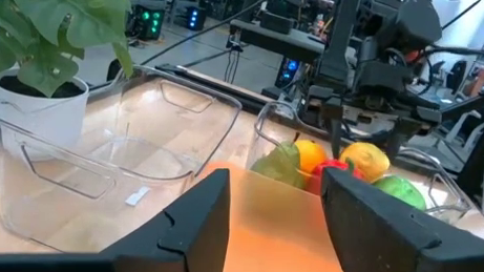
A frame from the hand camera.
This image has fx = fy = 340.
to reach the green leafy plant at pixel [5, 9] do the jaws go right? no
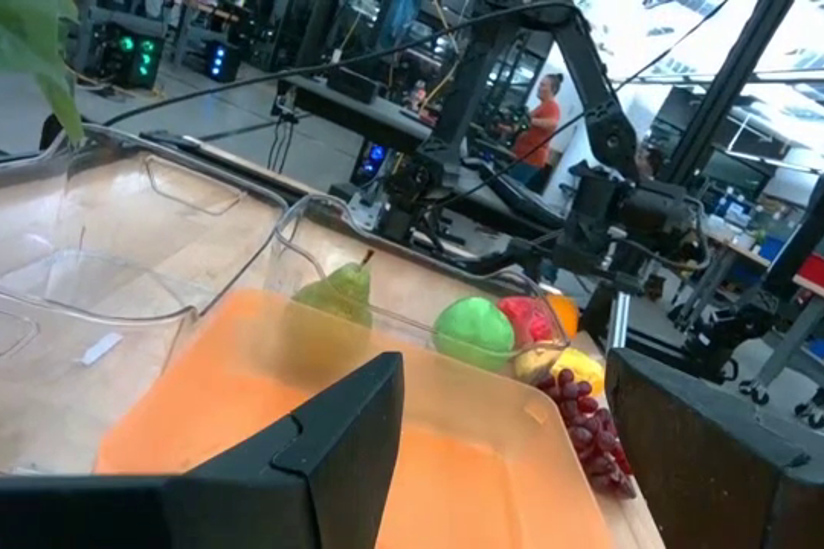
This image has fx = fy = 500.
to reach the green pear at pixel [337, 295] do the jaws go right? no
